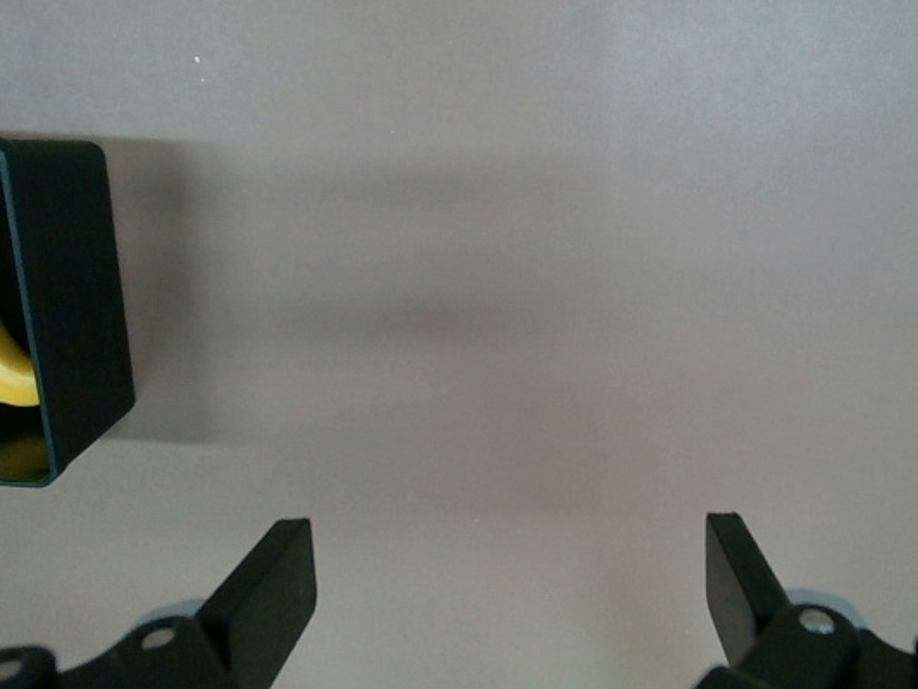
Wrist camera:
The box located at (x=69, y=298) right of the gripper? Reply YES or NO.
NO.
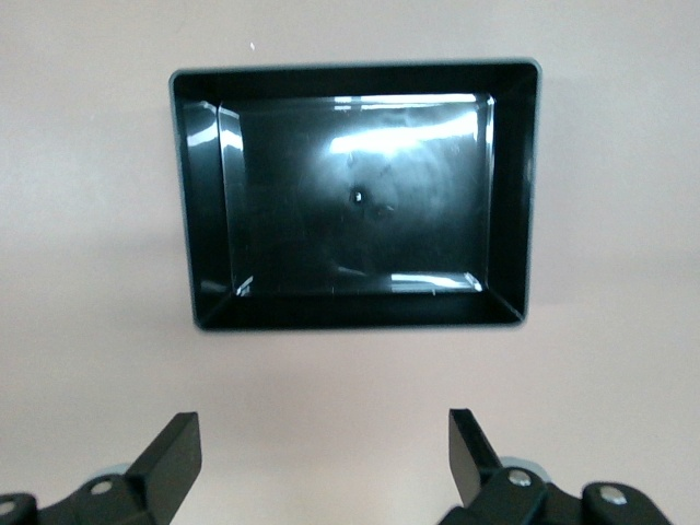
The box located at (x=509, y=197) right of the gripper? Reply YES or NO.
YES.
